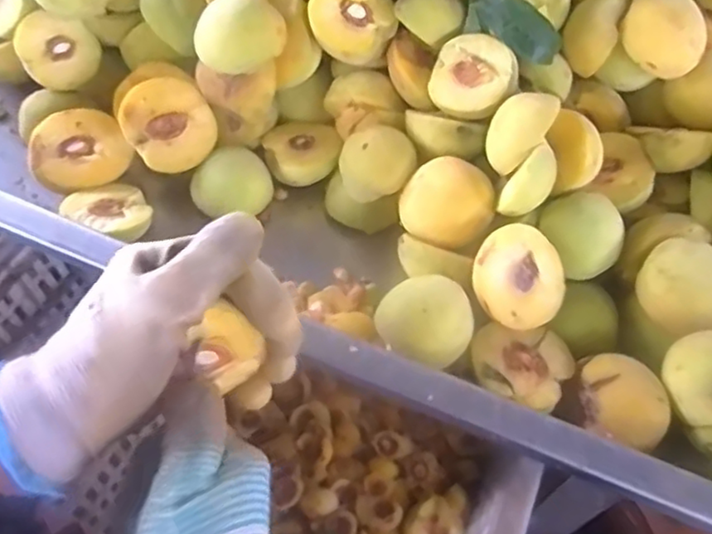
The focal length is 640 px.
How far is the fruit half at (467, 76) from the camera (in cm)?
43.9
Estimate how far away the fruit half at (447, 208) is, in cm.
43.0
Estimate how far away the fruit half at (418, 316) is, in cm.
38.7
